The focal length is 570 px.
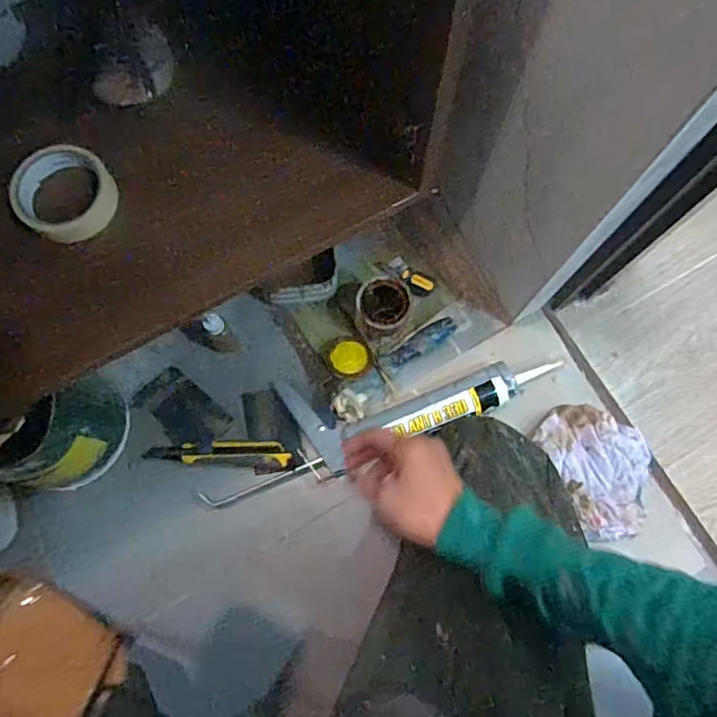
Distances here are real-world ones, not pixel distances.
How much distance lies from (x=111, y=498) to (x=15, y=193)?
0.38 meters

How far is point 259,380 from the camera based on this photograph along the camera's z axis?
0.80m

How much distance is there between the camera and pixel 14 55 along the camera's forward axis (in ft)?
1.87

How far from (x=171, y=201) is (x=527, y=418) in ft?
1.79

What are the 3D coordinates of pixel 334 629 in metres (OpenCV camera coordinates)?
(-0.029, 0.327, 0.686)

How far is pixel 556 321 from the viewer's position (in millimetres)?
798

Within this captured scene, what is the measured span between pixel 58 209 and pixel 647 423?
2.509 ft

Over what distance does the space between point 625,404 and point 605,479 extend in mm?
109

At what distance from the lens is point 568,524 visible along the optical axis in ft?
2.01

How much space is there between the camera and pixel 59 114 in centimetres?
61.0

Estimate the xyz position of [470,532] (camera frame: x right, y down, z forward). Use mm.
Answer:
(89, 138, 449)

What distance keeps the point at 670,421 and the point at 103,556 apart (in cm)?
76.1

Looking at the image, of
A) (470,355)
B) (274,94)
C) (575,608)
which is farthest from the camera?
(470,355)

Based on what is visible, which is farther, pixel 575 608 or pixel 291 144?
pixel 291 144

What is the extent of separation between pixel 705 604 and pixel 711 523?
17.12 inches

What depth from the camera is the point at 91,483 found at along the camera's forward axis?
0.74 metres

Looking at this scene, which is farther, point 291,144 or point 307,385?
point 307,385

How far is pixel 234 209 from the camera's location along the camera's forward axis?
28.39 inches

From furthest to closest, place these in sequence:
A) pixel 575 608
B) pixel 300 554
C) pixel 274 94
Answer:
pixel 300 554 > pixel 274 94 > pixel 575 608

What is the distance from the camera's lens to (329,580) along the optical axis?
2.323 ft

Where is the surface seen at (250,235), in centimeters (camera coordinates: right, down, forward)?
(-14.1, -16.0, 74.1)

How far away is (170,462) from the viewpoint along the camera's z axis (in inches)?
30.10
